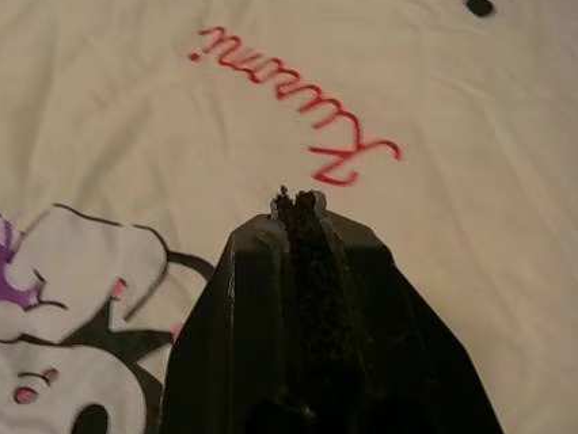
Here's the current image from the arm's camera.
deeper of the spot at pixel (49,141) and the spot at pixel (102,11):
spot at pixel (102,11)
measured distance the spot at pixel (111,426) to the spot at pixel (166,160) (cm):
13.1
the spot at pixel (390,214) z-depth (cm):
27.9
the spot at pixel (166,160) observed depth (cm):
28.7
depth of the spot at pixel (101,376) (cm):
24.1
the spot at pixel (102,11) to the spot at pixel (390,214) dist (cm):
21.8
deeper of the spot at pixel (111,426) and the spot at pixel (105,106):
spot at pixel (105,106)
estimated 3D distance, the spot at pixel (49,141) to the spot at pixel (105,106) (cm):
3.7
